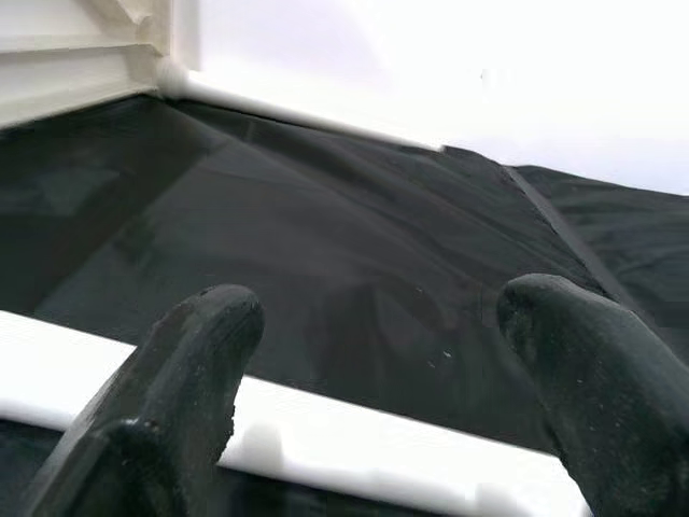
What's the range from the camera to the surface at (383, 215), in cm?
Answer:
I'd estimate 35 cm.
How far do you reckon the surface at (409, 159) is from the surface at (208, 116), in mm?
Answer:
About 225 mm apart.
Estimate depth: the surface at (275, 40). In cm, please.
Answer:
Roughly 54 cm.
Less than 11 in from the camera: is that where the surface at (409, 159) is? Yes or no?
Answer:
no
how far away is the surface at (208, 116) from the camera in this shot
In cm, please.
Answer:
Looks like 47 cm.
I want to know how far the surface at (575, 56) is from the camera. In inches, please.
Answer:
I'd estimate 20 in.
